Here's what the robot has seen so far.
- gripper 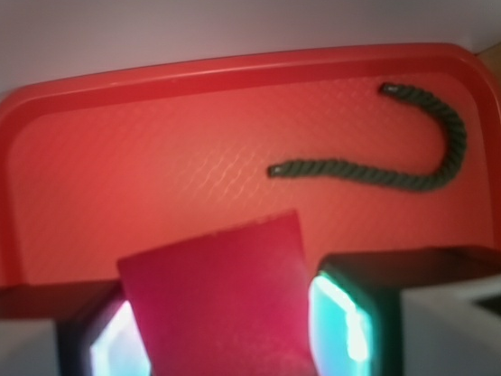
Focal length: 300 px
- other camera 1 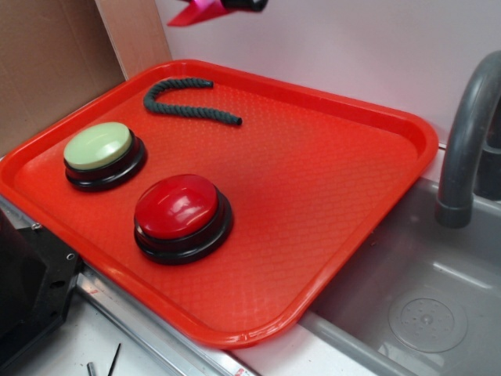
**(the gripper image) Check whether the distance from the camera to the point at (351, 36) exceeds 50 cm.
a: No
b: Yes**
a

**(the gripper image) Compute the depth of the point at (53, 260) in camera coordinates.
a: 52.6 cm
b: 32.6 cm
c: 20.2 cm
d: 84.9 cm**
c

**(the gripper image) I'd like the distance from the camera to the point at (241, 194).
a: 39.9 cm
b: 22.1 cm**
b

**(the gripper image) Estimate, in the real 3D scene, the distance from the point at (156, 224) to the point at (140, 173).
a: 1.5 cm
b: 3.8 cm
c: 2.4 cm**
b

